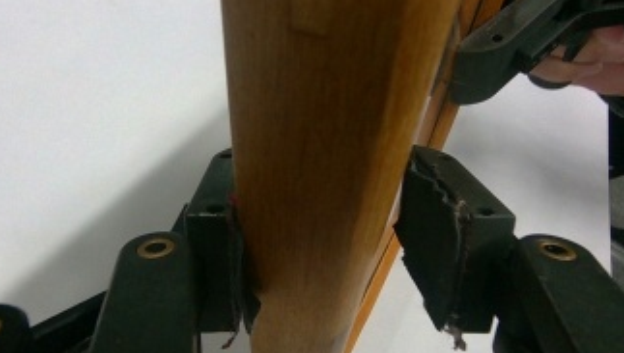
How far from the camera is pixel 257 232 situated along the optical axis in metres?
0.069

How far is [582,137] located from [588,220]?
0.320 ft

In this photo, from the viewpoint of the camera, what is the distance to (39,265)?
0.167m

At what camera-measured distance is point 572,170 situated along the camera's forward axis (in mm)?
320

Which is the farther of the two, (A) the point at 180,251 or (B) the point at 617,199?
(B) the point at 617,199

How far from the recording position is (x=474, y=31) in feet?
0.427

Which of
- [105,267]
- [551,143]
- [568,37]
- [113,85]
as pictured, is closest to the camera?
[568,37]

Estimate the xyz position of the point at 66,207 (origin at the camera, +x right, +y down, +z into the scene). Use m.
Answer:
(-0.111, 0.014, 0.184)

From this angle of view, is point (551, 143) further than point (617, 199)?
No

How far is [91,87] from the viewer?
0.231 metres

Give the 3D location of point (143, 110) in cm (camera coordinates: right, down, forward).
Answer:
(-9.5, -3.7, 23.2)

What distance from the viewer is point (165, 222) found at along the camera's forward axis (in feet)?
0.640

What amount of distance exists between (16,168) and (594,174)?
377 mm

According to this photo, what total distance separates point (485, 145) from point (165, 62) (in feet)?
0.757

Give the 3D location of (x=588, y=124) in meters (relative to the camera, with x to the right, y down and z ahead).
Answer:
(0.238, -0.045, 0.371)

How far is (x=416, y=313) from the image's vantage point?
0.681 ft

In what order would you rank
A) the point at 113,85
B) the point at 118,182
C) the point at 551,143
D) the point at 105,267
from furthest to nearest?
the point at 551,143
the point at 113,85
the point at 118,182
the point at 105,267

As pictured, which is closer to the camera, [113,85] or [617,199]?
[113,85]

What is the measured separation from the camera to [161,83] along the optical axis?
249 millimetres

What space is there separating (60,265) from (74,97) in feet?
0.331

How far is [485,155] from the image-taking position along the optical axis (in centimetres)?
30.3

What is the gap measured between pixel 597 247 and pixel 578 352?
0.891ft

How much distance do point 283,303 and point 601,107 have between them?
1.407ft
